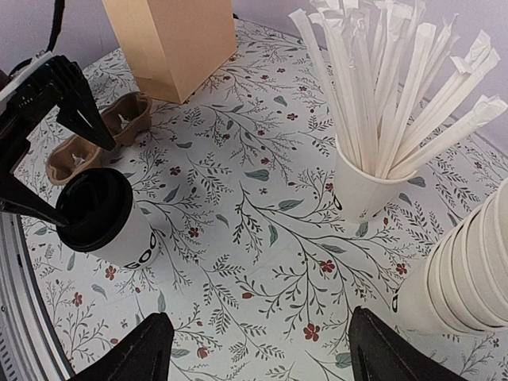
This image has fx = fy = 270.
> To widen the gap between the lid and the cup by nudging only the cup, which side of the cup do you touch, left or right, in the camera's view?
Left
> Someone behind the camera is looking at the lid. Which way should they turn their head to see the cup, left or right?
Right
